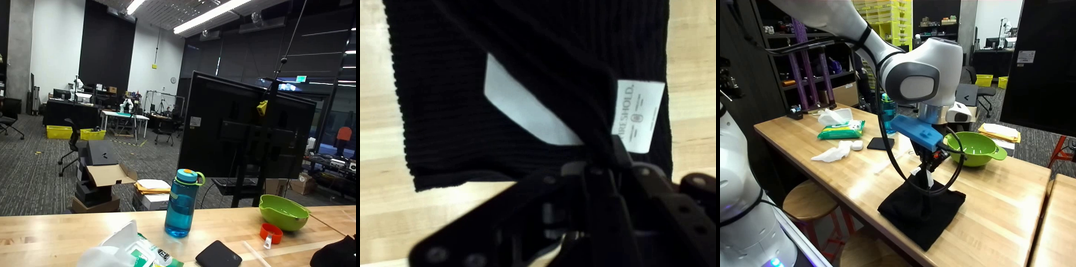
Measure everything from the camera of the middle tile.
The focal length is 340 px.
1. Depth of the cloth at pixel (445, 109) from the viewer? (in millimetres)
243 millimetres
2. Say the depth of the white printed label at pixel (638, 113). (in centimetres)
17.1 centimetres
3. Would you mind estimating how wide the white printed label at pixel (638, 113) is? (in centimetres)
2.1 centimetres
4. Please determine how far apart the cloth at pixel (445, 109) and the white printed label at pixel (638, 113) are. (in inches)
5.5 inches
